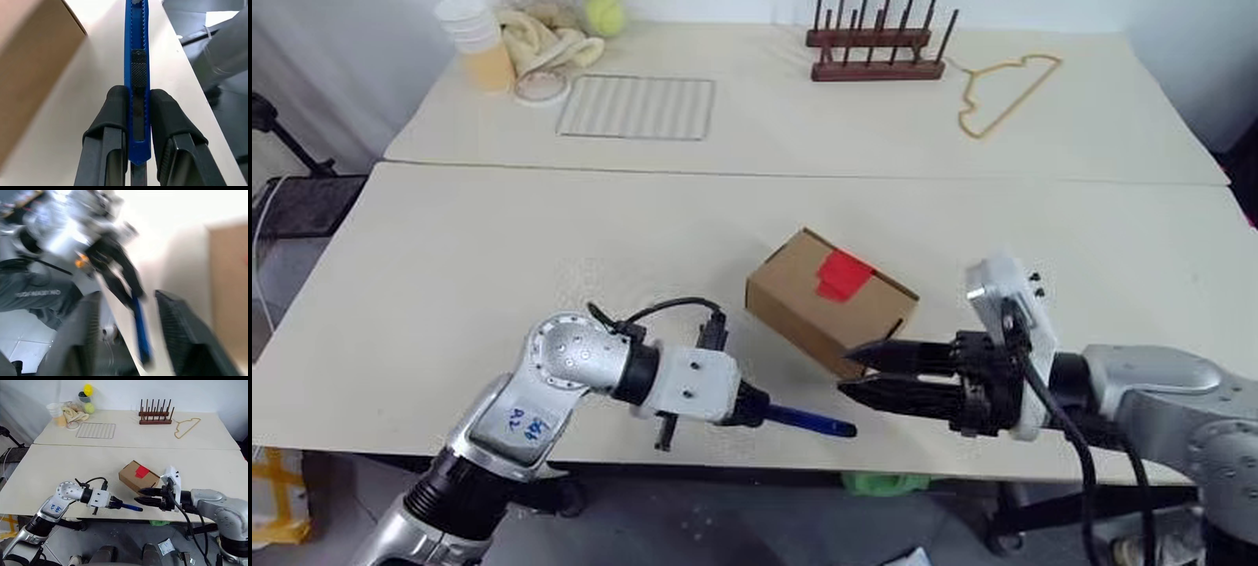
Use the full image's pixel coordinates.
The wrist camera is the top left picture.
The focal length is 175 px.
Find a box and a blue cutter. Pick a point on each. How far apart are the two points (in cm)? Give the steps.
Box: pixel (20, 68), depth ≈ 14.5 cm
Blue cutter: pixel (136, 45), depth ≈ 10.9 cm
Difference in the image plane ≈ 9.6 cm
Depth difference = 14.5 − 10.9 = 3.6 cm
Straight-line distance = √(difference in the image plane² + depth difference²) = √(9.6² + 3.6²) = 10.3 cm
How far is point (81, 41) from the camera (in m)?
0.201
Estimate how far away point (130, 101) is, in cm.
9.1
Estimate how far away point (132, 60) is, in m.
0.101
